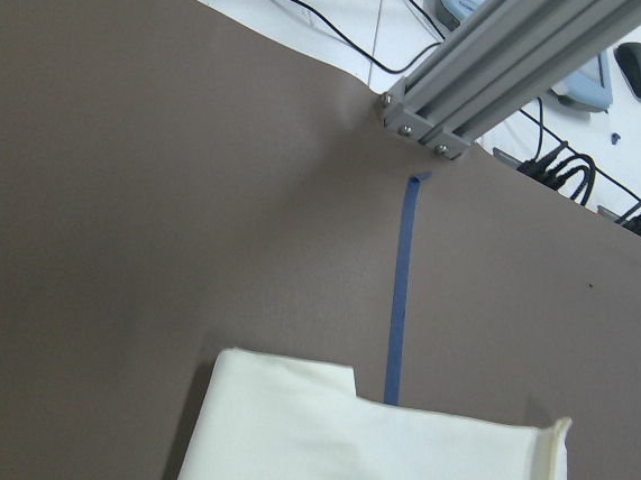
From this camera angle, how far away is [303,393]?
0.289 meters

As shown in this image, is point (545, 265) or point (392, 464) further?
point (545, 265)

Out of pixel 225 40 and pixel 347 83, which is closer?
pixel 225 40

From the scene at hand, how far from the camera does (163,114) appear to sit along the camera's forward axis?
298 millimetres

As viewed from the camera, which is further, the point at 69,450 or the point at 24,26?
the point at 24,26

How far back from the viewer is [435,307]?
36.3cm

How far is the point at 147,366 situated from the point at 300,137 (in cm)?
17.4

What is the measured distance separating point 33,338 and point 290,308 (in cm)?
13.1

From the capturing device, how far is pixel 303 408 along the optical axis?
0.286 metres

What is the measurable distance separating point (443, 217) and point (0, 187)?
28.8 cm

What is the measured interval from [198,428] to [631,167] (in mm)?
675

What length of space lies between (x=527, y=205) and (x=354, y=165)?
0.185 meters

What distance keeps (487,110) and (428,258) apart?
0.374 ft

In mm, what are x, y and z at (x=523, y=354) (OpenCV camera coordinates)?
(154, 87, 396)

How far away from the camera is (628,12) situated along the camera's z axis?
0.295 metres

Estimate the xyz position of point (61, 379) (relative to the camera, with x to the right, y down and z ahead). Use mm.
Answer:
(-115, 62, 231)

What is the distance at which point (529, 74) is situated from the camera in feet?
1.115

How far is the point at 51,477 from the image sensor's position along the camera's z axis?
21.8 centimetres

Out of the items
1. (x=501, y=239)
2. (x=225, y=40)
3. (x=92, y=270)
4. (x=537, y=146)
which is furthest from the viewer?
(x=537, y=146)

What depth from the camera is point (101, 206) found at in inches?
10.39

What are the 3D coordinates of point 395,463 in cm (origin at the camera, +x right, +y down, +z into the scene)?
(4.4, 13.1, 30.5)

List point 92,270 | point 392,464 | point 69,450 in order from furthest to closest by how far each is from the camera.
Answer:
1. point 392,464
2. point 92,270
3. point 69,450

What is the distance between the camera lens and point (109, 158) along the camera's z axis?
273 mm
